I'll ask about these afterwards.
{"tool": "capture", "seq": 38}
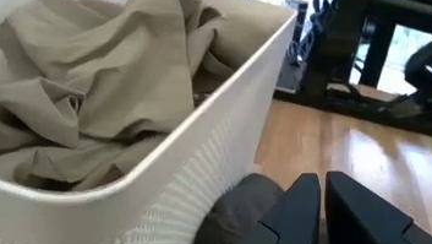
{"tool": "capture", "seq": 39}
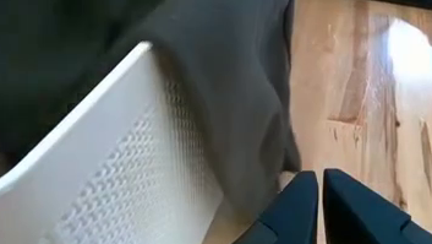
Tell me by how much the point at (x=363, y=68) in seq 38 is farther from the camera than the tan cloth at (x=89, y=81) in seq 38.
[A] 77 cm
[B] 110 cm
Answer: [B] 110 cm
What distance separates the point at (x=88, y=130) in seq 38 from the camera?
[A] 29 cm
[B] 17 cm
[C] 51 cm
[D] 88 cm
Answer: [A] 29 cm
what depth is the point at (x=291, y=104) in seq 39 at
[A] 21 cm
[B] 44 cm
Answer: [B] 44 cm
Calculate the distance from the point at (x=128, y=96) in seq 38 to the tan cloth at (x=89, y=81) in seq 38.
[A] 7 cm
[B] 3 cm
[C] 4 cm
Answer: [B] 3 cm
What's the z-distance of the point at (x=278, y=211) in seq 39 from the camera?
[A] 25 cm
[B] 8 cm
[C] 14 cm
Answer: [B] 8 cm
